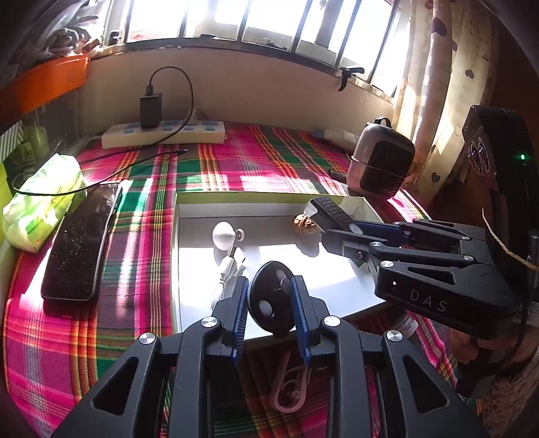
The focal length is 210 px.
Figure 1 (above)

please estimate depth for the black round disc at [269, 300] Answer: 10.7 cm
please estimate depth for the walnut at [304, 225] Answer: 22.5 cm
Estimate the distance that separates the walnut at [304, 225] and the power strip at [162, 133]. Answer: 30.8 cm
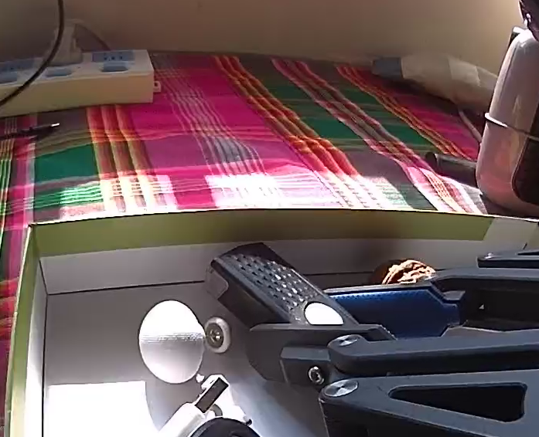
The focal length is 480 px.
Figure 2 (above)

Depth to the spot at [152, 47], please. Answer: 46.9 cm
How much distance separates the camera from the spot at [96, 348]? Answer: 15.4 cm
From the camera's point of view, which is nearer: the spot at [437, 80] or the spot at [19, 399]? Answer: The spot at [19, 399]
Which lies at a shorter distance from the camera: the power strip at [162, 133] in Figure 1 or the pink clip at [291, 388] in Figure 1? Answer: The pink clip
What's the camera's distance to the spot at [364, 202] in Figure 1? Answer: 26.9 cm
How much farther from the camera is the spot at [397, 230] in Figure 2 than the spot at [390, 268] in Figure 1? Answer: 11.7 cm
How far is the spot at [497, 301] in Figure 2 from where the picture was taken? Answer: 13.4 cm
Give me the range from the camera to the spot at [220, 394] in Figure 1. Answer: 10.9 cm
